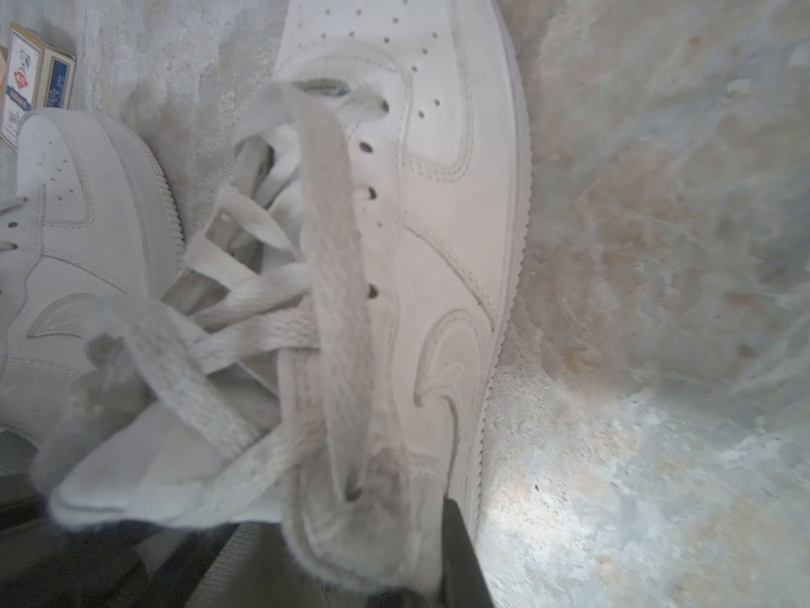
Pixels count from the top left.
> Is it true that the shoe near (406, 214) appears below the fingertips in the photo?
No.
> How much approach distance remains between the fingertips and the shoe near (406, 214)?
It's 3 cm.
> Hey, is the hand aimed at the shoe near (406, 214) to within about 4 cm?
no
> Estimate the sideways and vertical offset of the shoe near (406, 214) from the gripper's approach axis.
The gripper should go 1 cm left and 7 cm up.
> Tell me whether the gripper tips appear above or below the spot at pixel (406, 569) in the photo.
The gripper tips appear above the spot at pixel (406, 569) in the photo.
